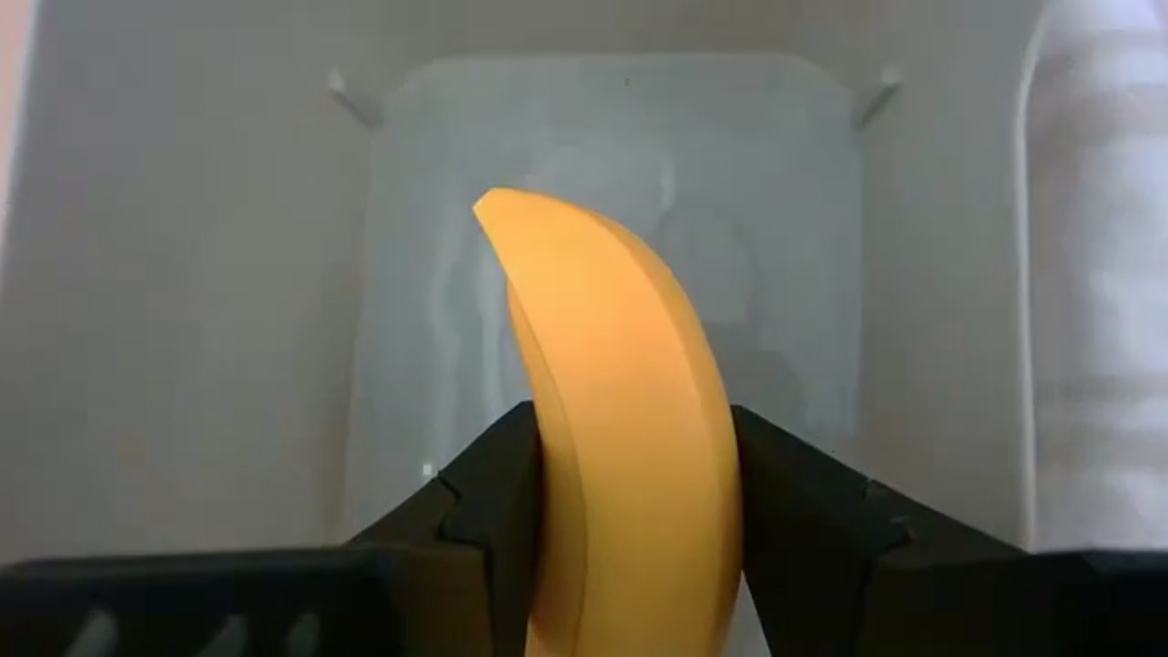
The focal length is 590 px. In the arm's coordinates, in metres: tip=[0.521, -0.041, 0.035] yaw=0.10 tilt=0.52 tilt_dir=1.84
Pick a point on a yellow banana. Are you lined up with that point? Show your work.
Yellow banana: pixel (612, 455)
Going straight down, the gripper lands at: (643, 437)
Gap right in the image ≈ -0.003 m
Gap up in the image ≈ -0.003 m
Image right, in the arm's axes = (cos(yaw), sin(yaw)) = (cos(0.10), sin(0.10)) = (0.995, 0.100)
Image up, in the arm's axes = (-sin(yaw), cos(yaw)) = (-0.100, 0.995)
Move = gap right * image right + gap up * image up = -0.003 * (0.995, 0.100) + (-0.003) * (-0.100, 0.995) = (-0.003, -0.003) m
Goal = tip + move = (0.521, -0.041) + (-0.003, -0.003) = (0.518, -0.044) m
Distance to move = sqrt((-0.003)^2 + (-0.003)^2) = 0.004 m
Lined up (within 0.02 m)? 0.004 < 0.02, so yes
